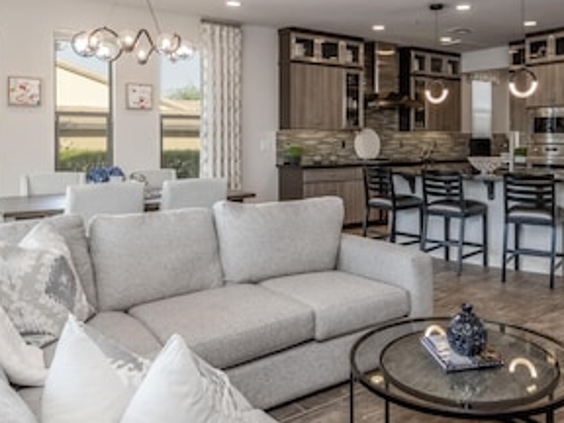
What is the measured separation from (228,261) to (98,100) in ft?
13.1

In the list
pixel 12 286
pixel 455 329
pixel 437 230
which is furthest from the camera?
pixel 437 230

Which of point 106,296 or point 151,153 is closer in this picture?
point 106,296

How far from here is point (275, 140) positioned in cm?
764

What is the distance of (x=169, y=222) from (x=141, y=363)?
5.56 ft

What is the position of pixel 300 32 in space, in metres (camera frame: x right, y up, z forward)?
(0.27, 2.39, 7.35)

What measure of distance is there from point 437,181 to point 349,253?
210cm

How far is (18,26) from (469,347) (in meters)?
5.57

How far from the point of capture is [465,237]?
5486mm

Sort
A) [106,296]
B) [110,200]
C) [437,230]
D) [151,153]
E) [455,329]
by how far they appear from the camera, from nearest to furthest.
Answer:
[455,329] → [106,296] → [110,200] → [437,230] → [151,153]

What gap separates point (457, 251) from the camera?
5590 mm

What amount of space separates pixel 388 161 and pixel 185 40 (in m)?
3.41

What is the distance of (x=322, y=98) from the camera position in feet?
24.9

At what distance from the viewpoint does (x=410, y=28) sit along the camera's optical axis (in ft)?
23.5

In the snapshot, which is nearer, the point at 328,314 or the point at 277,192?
the point at 328,314

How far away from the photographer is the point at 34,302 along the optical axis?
8.00 ft

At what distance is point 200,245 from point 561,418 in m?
1.95

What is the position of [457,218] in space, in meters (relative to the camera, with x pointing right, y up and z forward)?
(1.72, -0.07, 5.31)

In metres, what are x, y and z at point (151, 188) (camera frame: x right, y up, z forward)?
(-1.05, 0.22, 5.04)

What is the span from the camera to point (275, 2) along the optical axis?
595 centimetres

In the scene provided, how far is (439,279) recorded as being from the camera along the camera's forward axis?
492 centimetres

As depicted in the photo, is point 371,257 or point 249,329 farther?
point 371,257

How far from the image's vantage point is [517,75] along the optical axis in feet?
18.3
